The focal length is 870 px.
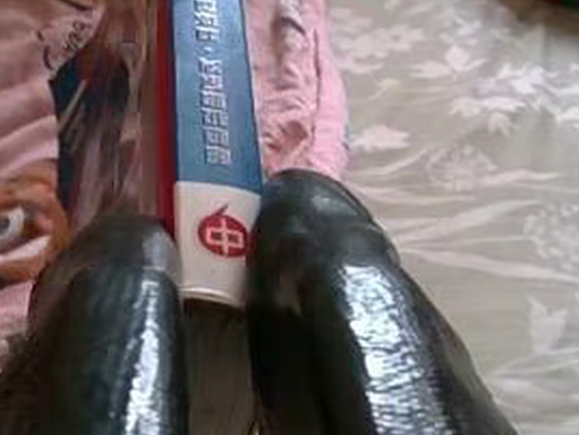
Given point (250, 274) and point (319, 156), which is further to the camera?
point (319, 156)

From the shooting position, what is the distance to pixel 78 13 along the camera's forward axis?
2.834 ft

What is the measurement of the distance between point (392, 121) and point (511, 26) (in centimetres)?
25.6

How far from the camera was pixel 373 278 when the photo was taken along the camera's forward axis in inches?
2.91

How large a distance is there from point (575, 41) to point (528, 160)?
0.252 m

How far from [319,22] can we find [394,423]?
870 millimetres

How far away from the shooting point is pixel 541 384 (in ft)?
1.862

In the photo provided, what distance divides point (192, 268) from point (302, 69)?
29.59 inches

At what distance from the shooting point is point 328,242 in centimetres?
8.0

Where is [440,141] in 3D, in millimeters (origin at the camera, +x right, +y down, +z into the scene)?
(131, -68, 797)

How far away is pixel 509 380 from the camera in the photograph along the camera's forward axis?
1.865 feet

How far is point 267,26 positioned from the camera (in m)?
0.912

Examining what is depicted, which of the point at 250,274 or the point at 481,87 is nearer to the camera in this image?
the point at 250,274

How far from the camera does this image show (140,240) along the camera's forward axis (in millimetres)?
80

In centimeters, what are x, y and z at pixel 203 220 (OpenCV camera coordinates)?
(-1.0, 0.0, 9.6)

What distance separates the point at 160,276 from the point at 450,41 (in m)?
0.917

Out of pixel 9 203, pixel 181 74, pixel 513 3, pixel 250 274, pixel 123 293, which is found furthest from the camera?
pixel 513 3

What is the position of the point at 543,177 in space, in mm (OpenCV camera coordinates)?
(211, -33, 760)

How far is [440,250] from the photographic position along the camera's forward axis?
671 millimetres

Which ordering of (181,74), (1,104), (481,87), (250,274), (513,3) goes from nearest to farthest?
(250,274)
(181,74)
(1,104)
(481,87)
(513,3)

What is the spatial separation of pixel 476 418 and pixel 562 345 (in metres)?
0.564

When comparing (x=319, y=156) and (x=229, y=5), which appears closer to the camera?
(x=229, y=5)

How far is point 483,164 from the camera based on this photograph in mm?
769
